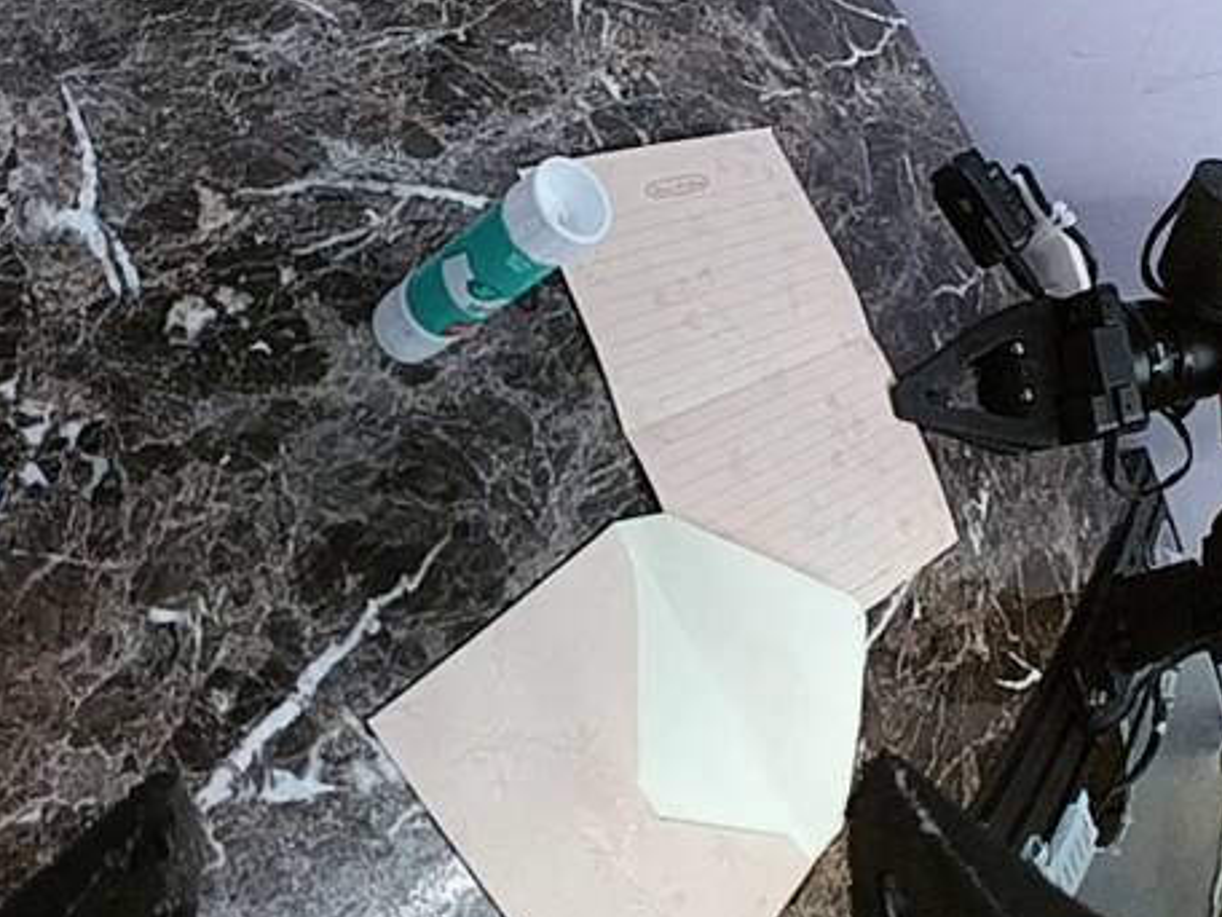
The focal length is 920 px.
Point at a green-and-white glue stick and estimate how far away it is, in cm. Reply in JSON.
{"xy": [550, 215], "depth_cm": 21.4}
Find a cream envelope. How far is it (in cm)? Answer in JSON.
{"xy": [628, 757], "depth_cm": 27.2}
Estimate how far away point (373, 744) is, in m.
0.231
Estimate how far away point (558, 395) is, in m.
0.312
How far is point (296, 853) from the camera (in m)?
0.208
